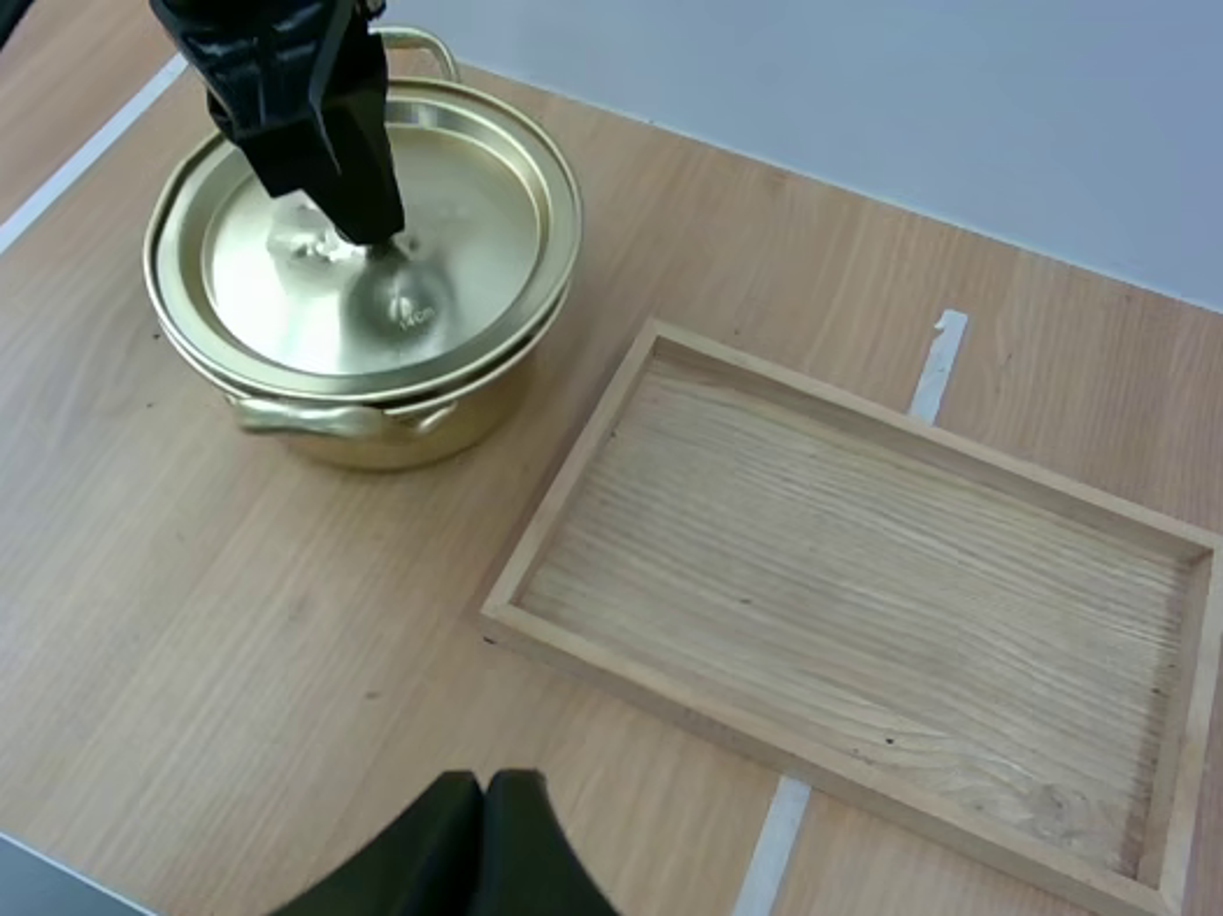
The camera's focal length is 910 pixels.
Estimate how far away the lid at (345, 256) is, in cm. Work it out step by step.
True size: about 16.8 cm
Edge pixels: (160, 315), (575, 185)
Size in pixels = sqrt((575 - 160)^2 + (315 - 185)^2) = 435 px
Depth = focal length * true size / size in pixels = 910 * 16.8 / 435 = 35.1 cm
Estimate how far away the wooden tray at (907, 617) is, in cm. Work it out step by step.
True size: about 25.9 cm
Edge pixels: (567, 460), (1204, 745)
Size in pixels = sqrt((1204 - 567)^2 + (745 - 460)^2) = 698 px
Depth = focal length * true size / size in pixels = 910 * 25.9 / 698 = 33.8 cm
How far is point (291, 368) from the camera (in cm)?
32.2
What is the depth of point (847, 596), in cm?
36.1
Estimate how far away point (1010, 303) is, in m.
0.44
